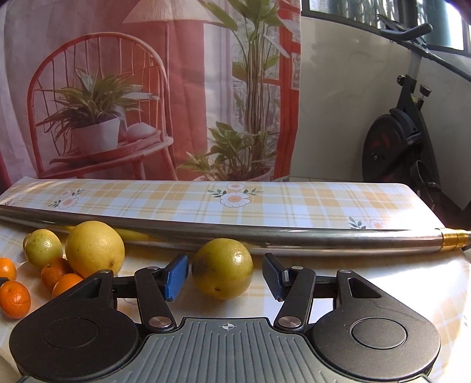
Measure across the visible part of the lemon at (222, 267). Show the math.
Actual size: about 4.6 cm
Edge pixels: (217, 298), (227, 238)
Apparent size = sqrt((227 - 217)^2 + (298 - 238)^2) = 61 px
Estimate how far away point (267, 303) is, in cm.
16.0
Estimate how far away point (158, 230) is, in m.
0.198
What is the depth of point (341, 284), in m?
0.077
